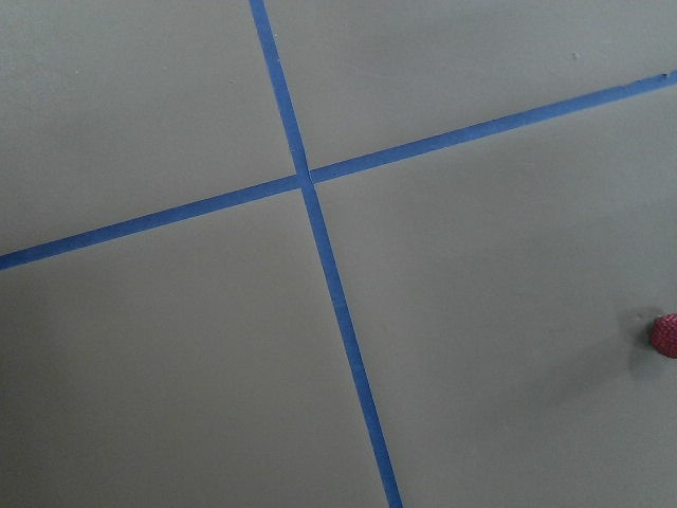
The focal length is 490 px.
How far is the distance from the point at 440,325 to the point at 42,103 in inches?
12.61

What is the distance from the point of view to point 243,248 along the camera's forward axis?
34.8 centimetres

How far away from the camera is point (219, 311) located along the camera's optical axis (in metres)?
0.350

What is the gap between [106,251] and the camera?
0.347 meters

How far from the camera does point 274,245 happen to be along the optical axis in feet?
1.141

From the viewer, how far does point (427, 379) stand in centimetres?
35.3

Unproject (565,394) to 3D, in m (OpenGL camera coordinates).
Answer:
(0.164, -0.099, -0.355)

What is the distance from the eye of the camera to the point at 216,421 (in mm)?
353

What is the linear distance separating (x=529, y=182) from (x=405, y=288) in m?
0.115

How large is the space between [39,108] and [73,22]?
0.210ft

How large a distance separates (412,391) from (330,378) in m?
0.059

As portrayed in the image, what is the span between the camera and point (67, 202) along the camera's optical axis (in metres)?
0.345

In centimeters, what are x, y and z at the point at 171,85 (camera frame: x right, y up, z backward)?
(-11.6, 12.0, -34.3)

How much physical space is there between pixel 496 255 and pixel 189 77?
24.9 cm

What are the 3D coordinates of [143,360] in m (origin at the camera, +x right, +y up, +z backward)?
(-0.139, -0.074, -0.350)

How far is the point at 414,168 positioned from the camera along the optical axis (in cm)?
34.6

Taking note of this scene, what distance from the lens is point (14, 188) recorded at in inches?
13.57
